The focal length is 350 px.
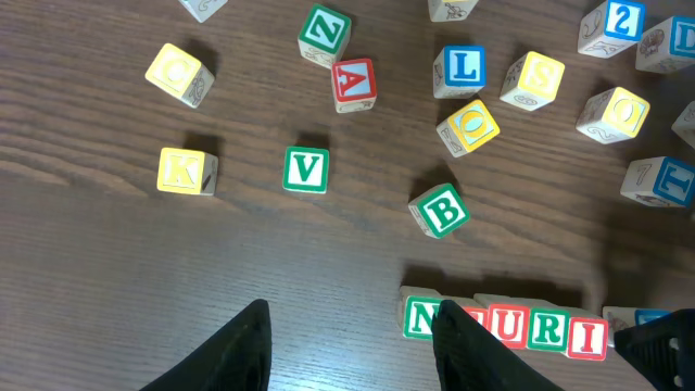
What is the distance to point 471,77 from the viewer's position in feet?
0.835

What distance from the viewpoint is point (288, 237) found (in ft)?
0.900

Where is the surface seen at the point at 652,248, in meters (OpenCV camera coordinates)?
(0.250, 0.043, 0.289)

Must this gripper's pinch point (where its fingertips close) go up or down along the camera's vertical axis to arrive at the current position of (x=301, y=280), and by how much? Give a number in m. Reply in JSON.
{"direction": "down", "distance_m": 0.032}

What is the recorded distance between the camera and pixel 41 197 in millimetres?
266

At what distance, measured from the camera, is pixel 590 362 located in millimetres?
284

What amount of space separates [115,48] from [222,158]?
0.119m

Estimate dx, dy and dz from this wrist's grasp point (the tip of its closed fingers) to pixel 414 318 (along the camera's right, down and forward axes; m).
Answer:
(0.046, 0.053, 0.153)

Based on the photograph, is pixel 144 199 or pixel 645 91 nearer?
pixel 144 199

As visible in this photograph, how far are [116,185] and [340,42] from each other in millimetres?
201

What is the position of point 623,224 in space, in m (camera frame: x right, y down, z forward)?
(0.226, 0.023, 0.289)

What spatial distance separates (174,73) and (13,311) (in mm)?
217

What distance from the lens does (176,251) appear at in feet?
0.885

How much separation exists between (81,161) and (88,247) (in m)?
0.066

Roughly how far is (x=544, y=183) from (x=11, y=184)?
41.6 cm

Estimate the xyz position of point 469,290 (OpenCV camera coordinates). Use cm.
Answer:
(9.5, 7.5, 28.1)

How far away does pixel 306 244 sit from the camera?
275 millimetres

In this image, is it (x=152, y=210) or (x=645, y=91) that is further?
(x=645, y=91)

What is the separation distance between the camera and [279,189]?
27.5 cm

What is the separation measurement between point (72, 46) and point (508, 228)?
37.2cm

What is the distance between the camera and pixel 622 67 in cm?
29.2

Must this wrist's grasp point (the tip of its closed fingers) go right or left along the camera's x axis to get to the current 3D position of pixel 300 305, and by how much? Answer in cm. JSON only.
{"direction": "left", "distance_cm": 3.8}

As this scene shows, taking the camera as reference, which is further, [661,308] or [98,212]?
[661,308]

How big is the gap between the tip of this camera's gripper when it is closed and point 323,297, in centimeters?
18.6

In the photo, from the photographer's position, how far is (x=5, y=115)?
26.6 centimetres
